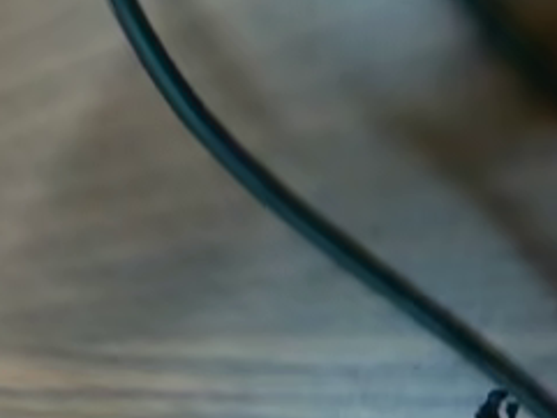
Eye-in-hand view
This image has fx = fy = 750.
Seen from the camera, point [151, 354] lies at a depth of 17.0 centimetres.
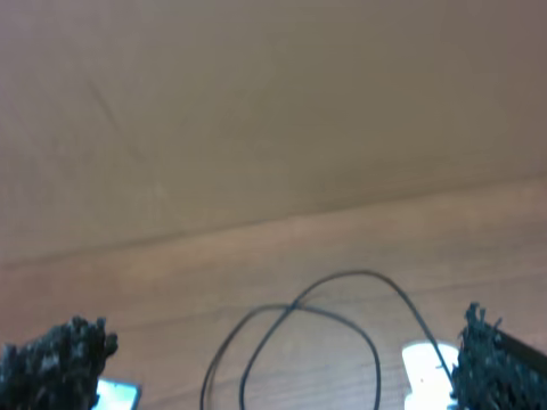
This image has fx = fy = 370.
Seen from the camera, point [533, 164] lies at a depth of 57.2 centimetres.
